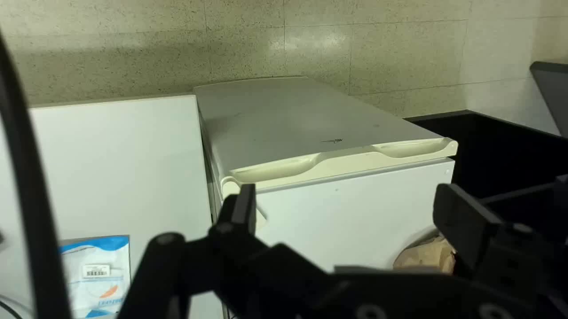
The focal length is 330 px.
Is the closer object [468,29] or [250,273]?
[250,273]

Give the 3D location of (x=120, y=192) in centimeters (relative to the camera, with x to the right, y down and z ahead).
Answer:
(-32.8, 6.4, 64.7)

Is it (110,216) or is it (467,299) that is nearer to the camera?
(467,299)

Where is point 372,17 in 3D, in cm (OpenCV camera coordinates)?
(35.4, -58.1, 131.3)

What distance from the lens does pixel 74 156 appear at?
0.60 metres

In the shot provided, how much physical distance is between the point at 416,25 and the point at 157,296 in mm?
1555

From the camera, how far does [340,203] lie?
25.23 inches

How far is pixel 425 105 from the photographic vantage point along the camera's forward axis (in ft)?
5.09

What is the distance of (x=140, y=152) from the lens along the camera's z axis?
627mm

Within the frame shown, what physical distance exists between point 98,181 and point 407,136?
2.031 feet

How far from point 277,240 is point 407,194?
0.948ft

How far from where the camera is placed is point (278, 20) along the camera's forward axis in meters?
1.21

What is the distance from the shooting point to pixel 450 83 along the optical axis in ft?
5.08

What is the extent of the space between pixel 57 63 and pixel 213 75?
49.2cm

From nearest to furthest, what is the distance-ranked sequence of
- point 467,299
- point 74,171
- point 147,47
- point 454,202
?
point 467,299 → point 454,202 → point 74,171 → point 147,47

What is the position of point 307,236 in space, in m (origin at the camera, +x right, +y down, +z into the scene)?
(0.045, 0.152, 0.651)

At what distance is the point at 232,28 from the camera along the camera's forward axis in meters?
1.17

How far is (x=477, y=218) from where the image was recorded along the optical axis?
12.9cm

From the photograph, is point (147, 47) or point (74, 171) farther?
point (147, 47)

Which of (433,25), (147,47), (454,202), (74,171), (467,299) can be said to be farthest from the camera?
(433,25)

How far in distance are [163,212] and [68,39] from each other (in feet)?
2.44

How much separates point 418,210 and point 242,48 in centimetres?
84.9

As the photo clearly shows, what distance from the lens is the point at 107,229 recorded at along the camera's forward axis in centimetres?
66.9
